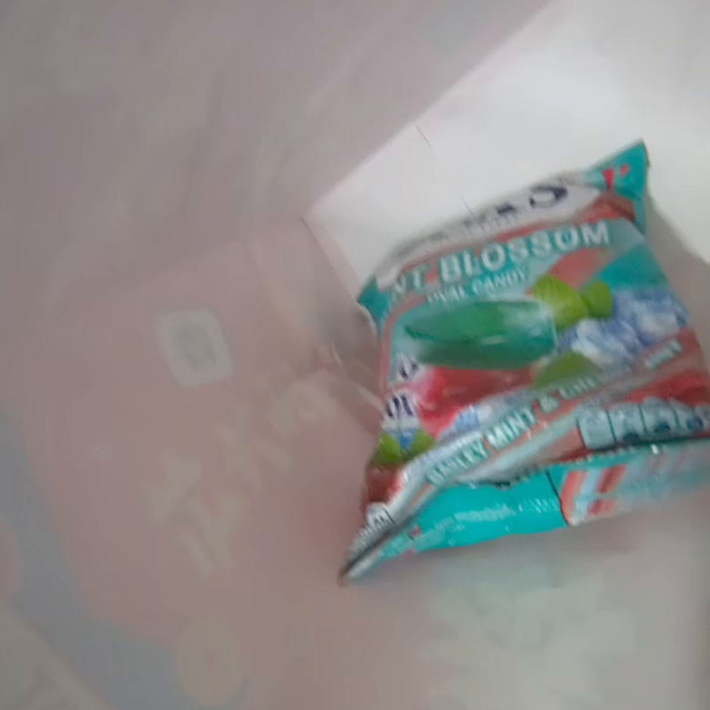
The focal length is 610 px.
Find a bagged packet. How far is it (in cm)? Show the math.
Position in the image: (553, 418)
Opposite edges: (443, 226), (559, 527)
Size in the image = √((559 − 443)² + (527 − 226)²) = 323 px
Physical size ≈ 11.4 cm
Depth = focal length × physical size / size in the image = 610 × 11.4 / 323 = 21.5 cm
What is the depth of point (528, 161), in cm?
26.5
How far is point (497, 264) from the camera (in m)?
0.22
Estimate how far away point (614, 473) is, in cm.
19.6
